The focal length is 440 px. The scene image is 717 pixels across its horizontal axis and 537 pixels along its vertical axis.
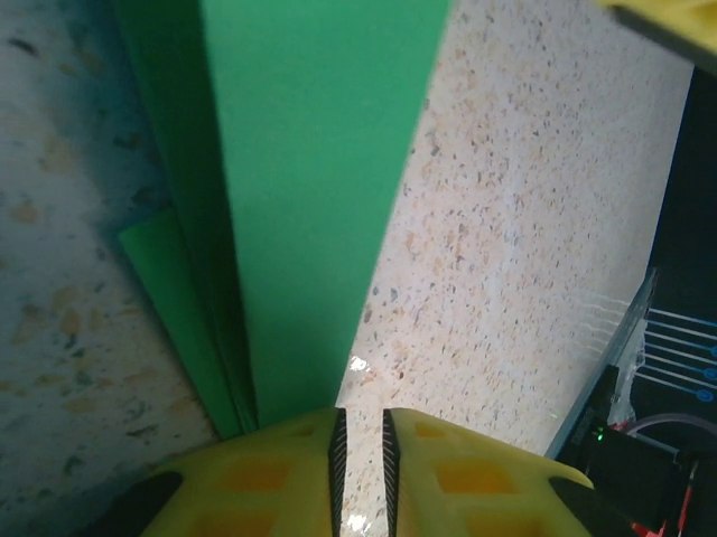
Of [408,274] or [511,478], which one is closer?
[511,478]

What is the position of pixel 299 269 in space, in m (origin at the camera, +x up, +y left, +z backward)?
(0.000, 0.008, -0.063)

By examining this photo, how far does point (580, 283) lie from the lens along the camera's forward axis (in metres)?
0.26

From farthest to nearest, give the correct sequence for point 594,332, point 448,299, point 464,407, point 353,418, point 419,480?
point 594,332 → point 464,407 → point 448,299 → point 353,418 → point 419,480

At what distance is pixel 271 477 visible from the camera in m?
0.06

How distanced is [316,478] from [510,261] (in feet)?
0.40

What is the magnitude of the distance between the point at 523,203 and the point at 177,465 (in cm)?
13.8

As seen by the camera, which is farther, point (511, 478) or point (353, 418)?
point (353, 418)

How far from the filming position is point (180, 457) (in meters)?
0.07

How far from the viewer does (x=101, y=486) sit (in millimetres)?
61

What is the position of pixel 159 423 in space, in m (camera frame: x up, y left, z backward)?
(-0.024, 0.030, -0.066)

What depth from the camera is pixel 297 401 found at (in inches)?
3.16

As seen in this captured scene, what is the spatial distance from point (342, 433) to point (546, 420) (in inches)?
9.24

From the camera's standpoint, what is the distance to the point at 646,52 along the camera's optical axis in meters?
0.25

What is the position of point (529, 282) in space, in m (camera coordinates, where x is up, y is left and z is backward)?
(-0.006, -0.072, -0.183)

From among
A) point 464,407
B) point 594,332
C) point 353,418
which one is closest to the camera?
point 353,418

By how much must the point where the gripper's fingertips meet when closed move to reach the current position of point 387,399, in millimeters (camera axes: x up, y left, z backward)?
(-1, -6, -23)

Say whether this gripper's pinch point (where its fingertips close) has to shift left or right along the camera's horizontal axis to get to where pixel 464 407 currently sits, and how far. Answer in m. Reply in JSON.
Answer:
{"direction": "right", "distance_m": 0.038}

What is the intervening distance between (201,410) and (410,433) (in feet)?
0.12

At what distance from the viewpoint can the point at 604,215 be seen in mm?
262

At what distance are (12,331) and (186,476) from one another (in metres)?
0.03

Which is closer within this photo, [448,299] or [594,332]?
[448,299]

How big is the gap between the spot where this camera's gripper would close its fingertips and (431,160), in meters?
0.06

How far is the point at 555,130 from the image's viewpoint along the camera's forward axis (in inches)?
6.50

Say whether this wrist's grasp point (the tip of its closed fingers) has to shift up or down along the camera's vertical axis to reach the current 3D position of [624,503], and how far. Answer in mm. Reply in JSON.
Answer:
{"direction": "down", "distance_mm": 145}

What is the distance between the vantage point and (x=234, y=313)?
0.207 feet

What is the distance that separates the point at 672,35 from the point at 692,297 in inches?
24.35
